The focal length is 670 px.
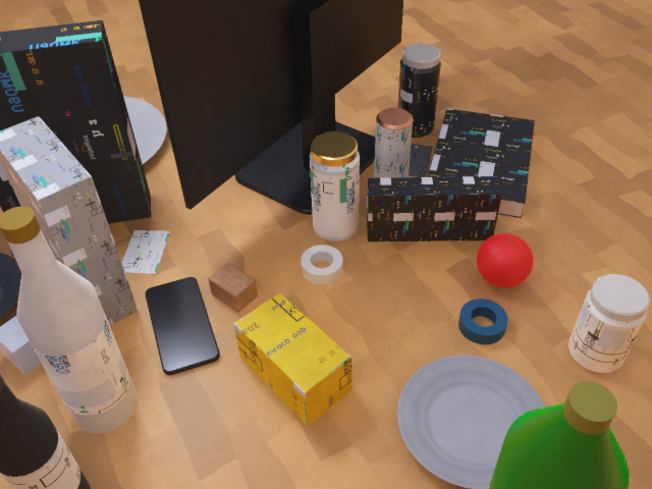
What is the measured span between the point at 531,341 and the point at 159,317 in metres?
0.478

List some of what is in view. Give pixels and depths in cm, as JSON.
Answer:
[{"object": "bottle", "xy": [68, 330], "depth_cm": 64.3}, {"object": "plate", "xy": [463, 416], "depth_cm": 77.0}, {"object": "jar", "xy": [420, 86], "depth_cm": 107.7}, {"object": "monitor", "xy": [261, 86], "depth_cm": 90.8}]

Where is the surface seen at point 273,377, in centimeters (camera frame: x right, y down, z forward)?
(-6.1, 15.4, 77.7)

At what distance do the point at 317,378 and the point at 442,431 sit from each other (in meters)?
0.156

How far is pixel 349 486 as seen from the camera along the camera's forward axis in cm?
71.8

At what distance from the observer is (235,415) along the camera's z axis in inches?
30.80

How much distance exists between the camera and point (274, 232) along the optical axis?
997 mm

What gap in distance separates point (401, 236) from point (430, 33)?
2.069 feet

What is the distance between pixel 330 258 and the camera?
3.092 feet

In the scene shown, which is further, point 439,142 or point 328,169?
point 439,142

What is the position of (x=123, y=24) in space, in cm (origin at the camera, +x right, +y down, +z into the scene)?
(-44.3, -48.1, 147.3)

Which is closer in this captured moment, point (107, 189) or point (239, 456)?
point (239, 456)

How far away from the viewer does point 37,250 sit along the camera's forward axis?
23.56 inches

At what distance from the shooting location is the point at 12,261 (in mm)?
938

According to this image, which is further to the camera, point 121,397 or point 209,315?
point 209,315

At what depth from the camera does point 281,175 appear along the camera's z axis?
3.529 feet

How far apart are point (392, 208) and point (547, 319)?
0.251 m

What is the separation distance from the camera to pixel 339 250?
969 millimetres
